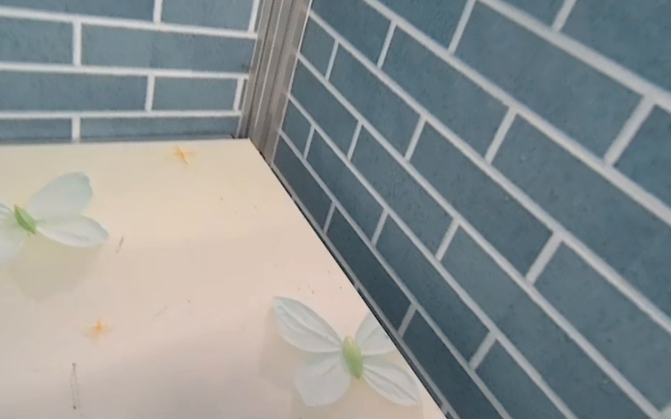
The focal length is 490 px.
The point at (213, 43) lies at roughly 463 mm from the camera.
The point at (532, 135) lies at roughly 292 mm from the camera.
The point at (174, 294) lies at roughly 326 mm from the camera.
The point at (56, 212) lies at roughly 347 mm from the camera.
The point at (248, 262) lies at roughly 372 mm from the camera.
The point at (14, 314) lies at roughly 279 mm from the camera.
